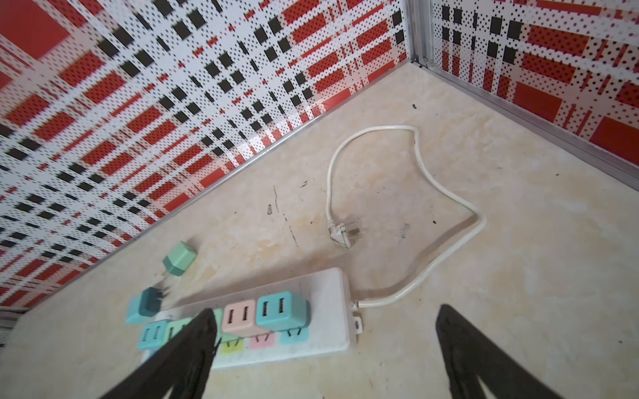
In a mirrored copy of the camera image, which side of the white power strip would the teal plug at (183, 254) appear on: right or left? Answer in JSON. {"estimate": "right"}
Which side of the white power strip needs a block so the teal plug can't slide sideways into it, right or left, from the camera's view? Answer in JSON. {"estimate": "left"}
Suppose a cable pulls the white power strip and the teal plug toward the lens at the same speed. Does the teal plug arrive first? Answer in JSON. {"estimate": "no"}
